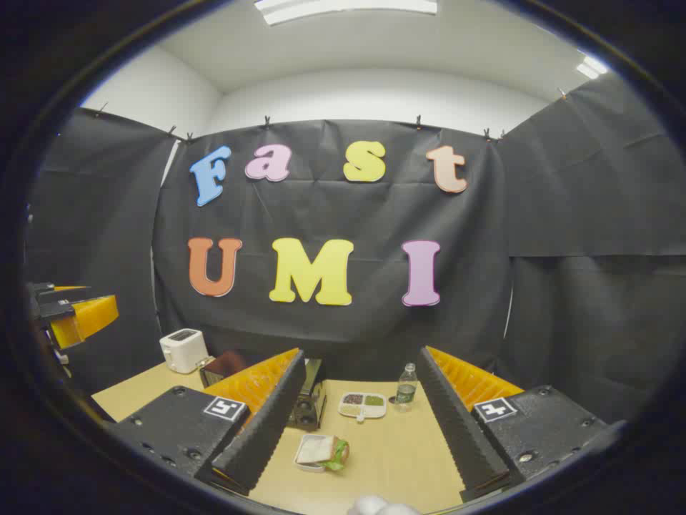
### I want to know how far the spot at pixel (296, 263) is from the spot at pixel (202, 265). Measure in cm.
~46.0 cm

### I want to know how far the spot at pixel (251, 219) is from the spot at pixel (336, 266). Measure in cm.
~45.7 cm

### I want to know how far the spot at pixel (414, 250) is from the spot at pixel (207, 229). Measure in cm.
~93.9 cm

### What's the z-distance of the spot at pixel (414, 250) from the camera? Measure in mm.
~882 mm

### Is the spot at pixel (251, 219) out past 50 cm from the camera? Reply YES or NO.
YES

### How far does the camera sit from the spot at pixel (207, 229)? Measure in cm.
~94.4 cm

